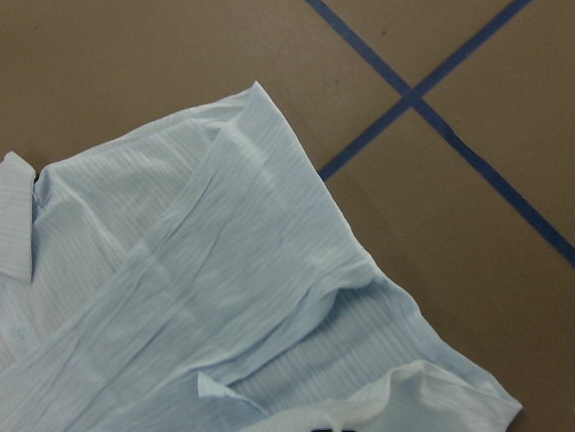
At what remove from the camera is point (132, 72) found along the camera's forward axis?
0.432 metres

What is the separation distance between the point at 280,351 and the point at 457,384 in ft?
0.409

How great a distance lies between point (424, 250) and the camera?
33.7 centimetres

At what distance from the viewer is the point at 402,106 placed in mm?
360

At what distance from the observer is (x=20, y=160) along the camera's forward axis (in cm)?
44.4

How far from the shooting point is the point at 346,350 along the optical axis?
1.105 ft

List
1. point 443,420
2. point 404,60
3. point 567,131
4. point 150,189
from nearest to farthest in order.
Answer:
point 443,420
point 567,131
point 404,60
point 150,189

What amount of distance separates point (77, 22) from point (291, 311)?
35.7 cm

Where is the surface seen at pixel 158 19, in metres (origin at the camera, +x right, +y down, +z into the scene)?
(-0.122, -0.185, 0.436)

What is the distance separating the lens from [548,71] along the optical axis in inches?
13.25

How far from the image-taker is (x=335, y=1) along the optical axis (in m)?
0.392

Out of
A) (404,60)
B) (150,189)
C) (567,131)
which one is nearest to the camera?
(567,131)

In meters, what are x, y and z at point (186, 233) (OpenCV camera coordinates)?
(-0.083, 0.014, 0.383)

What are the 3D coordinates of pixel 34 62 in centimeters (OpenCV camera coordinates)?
(-25.4, -15.4, 46.6)

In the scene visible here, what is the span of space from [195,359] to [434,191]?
22.1cm

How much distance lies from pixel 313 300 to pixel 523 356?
0.479ft

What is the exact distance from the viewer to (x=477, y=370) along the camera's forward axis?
1.028 ft

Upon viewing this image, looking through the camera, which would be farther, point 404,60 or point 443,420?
point 404,60

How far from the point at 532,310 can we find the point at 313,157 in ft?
0.628

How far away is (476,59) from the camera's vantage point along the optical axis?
1.156ft

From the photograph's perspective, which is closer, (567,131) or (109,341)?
(567,131)

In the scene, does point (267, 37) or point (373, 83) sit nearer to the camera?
point (373, 83)

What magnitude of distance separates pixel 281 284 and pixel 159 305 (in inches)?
4.02
